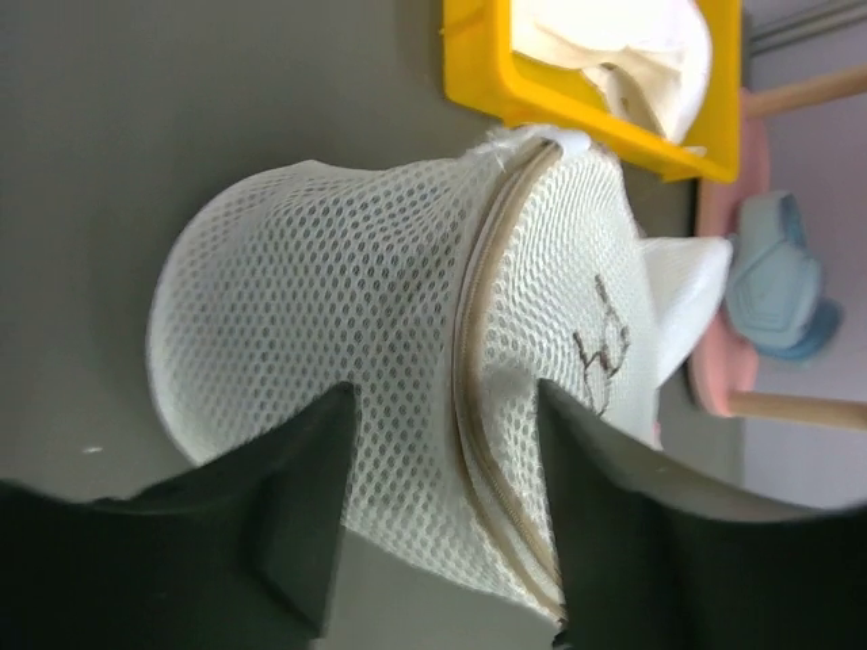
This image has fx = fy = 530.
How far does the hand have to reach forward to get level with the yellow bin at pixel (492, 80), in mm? About 215 mm
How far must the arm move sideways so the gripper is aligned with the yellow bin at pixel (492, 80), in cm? Right by 2.6 cm
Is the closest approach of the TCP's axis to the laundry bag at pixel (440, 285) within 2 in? Yes
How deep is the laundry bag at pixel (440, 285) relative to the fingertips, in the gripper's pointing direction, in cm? About 2.4 cm
